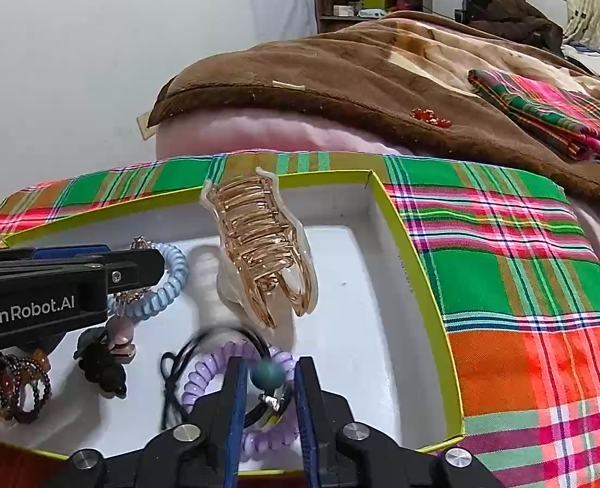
Q1. Please report the distance between the lens and pixel (199, 243). (in centimeters) Round it. Format: JSON
A1. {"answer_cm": 20}

Q2. Please report the distance between the lens and pixel (533, 313). (in centimeters) Round it. Format: JSON
A2. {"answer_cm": 15}

Q3. Please report the distance between the lens and pixel (178, 172). (in centimeters) Round it. Format: JSON
A3. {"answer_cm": 26}

